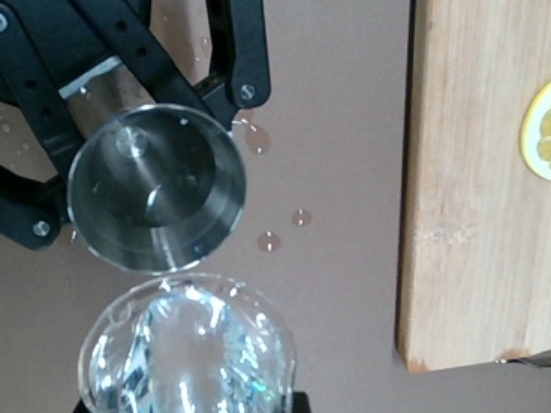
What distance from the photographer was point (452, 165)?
0.988ft

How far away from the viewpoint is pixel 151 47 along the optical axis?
145 mm

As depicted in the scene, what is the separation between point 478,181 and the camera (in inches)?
12.12

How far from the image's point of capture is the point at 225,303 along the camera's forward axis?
0.16 meters

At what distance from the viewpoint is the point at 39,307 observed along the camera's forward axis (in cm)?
30.8

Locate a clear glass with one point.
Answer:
(186,367)

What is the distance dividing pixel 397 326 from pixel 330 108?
14.6cm

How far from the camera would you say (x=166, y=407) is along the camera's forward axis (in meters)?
0.14

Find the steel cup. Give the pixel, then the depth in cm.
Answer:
(157,208), 15.2 cm

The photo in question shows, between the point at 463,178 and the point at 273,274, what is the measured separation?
0.372 feet

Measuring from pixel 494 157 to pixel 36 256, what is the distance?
0.24 m

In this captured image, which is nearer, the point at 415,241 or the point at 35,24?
the point at 35,24

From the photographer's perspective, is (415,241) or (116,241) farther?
(415,241)

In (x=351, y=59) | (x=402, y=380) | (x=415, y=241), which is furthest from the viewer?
(x=402, y=380)

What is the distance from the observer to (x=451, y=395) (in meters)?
0.39

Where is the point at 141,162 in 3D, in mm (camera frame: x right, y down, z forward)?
(-34, -11, 145)

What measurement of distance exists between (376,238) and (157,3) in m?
0.17

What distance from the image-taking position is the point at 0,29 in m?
0.13

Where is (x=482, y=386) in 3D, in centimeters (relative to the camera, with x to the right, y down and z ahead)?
(13.7, 12.0, 39.1)
